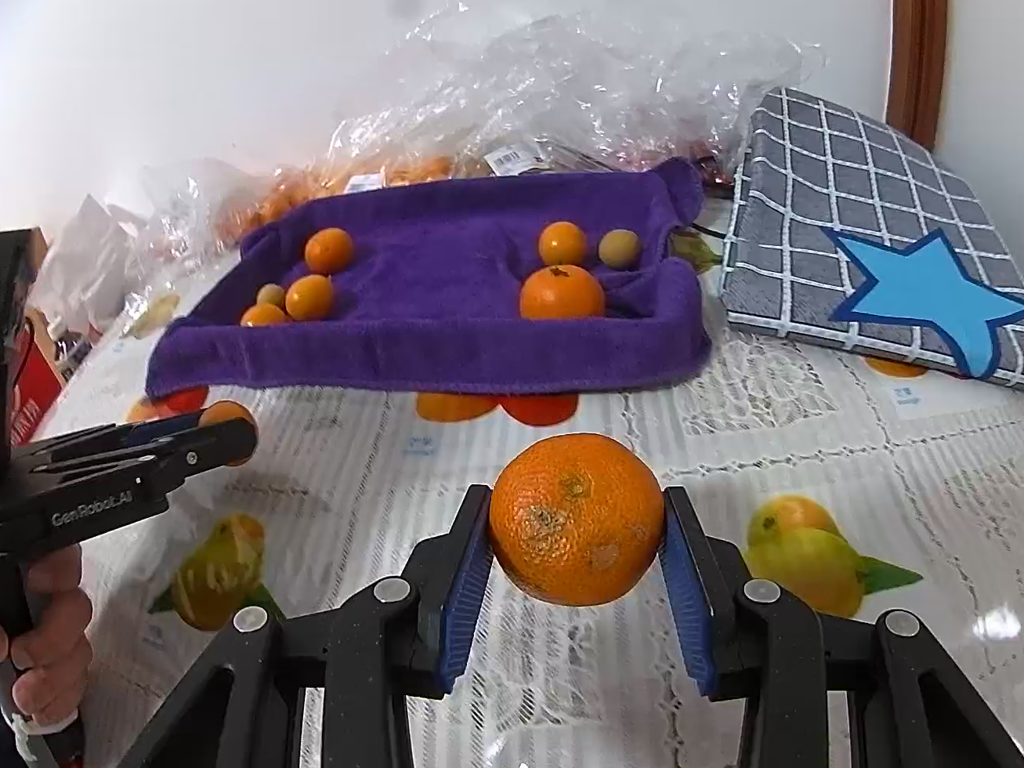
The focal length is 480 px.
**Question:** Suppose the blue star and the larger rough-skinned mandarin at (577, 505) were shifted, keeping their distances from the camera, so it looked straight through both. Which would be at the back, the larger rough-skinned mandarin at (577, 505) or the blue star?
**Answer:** the blue star

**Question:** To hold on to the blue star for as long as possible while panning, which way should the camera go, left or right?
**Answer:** right

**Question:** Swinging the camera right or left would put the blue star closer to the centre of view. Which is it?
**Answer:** right

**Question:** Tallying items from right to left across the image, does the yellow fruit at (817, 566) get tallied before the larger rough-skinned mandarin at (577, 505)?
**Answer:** yes

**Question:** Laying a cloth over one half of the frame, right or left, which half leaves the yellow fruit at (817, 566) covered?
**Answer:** right

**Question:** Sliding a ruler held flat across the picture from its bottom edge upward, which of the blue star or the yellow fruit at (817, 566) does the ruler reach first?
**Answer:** the yellow fruit

